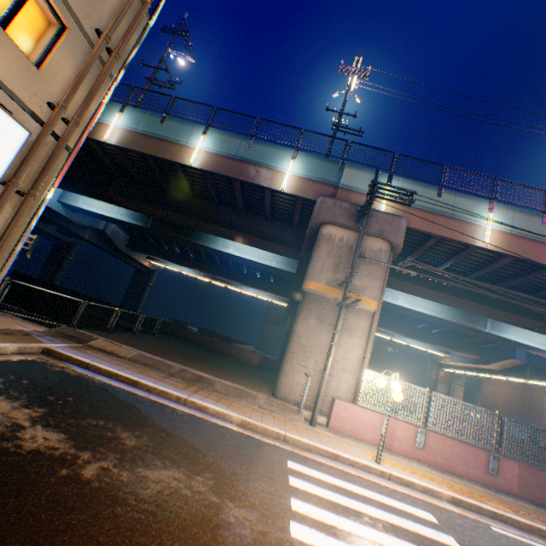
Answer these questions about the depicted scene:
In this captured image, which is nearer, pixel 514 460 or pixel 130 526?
pixel 130 526

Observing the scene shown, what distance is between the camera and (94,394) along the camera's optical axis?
6.12 metres

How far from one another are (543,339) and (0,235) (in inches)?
1217

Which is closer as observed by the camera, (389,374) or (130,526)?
(130,526)

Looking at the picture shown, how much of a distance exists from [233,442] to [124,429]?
229cm

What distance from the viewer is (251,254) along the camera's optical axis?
2234 cm

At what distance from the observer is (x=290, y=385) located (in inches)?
427

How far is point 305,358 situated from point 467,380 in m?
59.6

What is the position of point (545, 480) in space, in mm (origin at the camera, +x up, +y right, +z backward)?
(-6533, 8573, -8586)

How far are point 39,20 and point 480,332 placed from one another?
2847 cm

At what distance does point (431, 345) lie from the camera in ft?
119

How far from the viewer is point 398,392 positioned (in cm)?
730

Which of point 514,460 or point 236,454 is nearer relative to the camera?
point 236,454

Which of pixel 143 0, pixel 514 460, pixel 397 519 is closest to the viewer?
pixel 397 519

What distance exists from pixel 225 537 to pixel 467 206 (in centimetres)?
1568

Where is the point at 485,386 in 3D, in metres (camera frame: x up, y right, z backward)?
(-15.34, 28.68, -36.78)

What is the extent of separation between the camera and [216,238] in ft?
74.7

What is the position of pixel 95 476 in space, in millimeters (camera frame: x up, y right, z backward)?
(-2622, -2292, -3518)

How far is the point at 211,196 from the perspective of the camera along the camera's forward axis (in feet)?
54.3

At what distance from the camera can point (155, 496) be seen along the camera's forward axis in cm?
353

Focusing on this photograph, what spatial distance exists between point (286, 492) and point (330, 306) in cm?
763

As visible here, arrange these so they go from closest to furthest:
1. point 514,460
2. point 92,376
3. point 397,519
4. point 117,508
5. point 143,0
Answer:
point 117,508 < point 397,519 < point 92,376 < point 514,460 < point 143,0

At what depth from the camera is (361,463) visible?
22.8ft
